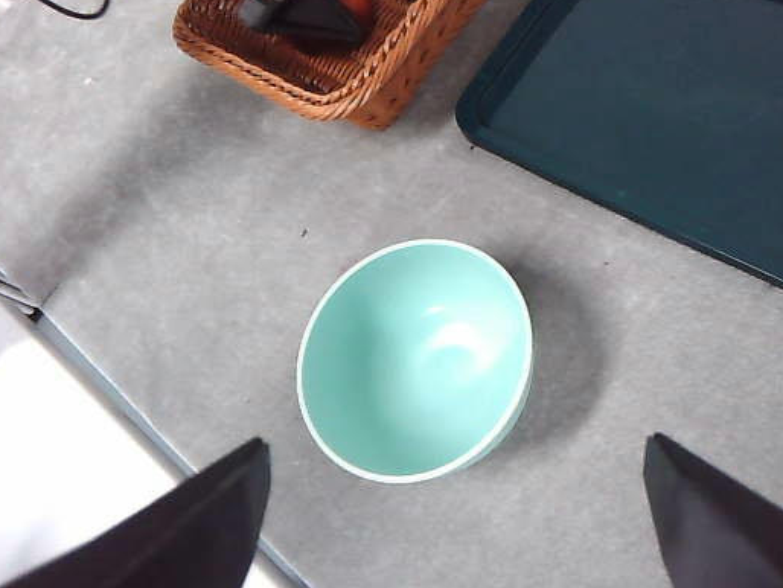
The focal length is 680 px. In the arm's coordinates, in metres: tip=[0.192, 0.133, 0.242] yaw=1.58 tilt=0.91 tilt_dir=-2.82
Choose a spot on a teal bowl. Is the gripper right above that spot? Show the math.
Teal bowl: at (416, 361)
Going straight down, the gripper lands at: (639, 575)
Offset right in the picture: about -0.106 m
Offset up in the picture: about 0.111 m
Picture right, in the arm's axes = (cos(yaw), sin(yaw)) = (cos(1.58), sin(1.58)) = (-0.009, 1.000)
Picture up, in the arm's axes = (-sin(yaw), cos(yaw)) = (-1.000, -0.009)
Move = offset right * picture right + offset up * picture up = -0.106 * (-0.009, 1.000) + 0.111 * (-1.000, -0.009) = (-0.110, -0.107) m
Goal = tip + move = (0.192, 0.133) + (-0.110, -0.107) = (0.082, 0.026) m
Distance to move = sqrt((-0.110)^2 + (-0.107)^2) = 0.153 m
Lined up (within 0.02 m)? 0.153 >= 0.02, so no
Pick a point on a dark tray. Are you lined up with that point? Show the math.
Dark tray: at (719, 113)
Going straight down, the gripper lands at: (639, 575)
Offset right in the picture: about 0.071 m
Offset up in the picture: about 0.229 m
Picture right, in the arm's axes = (cos(yaw), sin(yaw)) = (cos(1.58), sin(1.58)) = (-0.009, 1.000)
Picture up, in the arm's axes = (-sin(yaw), cos(yaw)) = (-1.000, -0.009)
Move = offset right * picture right + offset up * picture up = 0.071 * (-0.009, 1.000) + 0.229 * (-1.000, -0.009) = (-0.230, 0.069) m
Goal = tip + move = (0.192, 0.133) + (-0.230, 0.069) = (-0.038, 0.202) m
Distance to move = sqrt((-0.230)^2 + 0.069^2) = 0.240 m
Lined up (within 0.02 m)? 0.240 >= 0.02, so no
